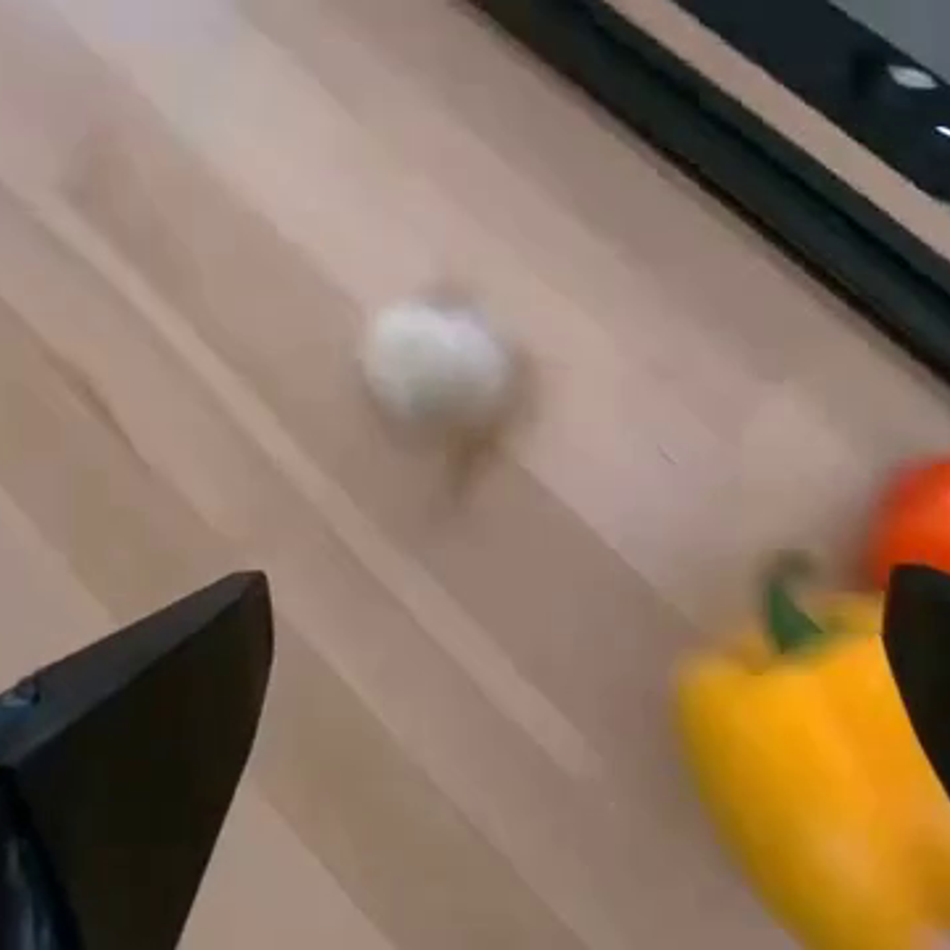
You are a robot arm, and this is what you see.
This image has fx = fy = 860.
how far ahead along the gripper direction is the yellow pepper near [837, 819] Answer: Approximately 0.047 meters.
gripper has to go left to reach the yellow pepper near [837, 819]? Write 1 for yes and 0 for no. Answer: 0
